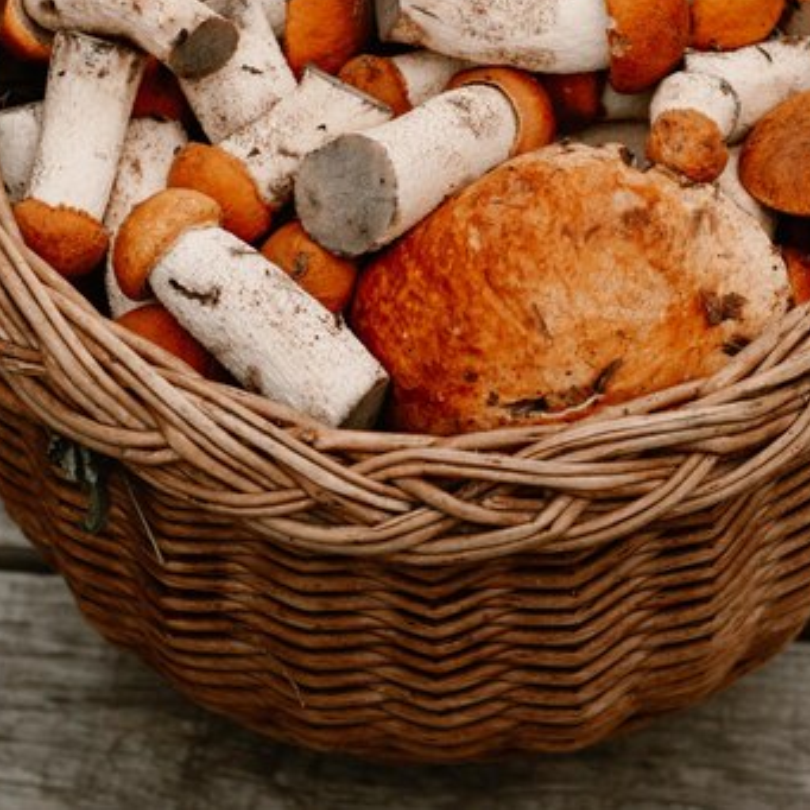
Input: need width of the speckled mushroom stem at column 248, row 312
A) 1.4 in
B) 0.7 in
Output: A
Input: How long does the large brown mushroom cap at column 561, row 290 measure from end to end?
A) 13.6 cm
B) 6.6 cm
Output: A
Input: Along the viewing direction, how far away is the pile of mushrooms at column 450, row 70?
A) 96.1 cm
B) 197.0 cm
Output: A
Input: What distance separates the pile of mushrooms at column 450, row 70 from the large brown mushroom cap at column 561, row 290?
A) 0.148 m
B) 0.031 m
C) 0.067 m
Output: A
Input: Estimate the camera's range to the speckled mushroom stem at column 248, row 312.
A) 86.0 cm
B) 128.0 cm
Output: A
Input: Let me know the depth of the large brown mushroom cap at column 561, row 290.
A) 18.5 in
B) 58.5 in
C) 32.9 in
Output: C
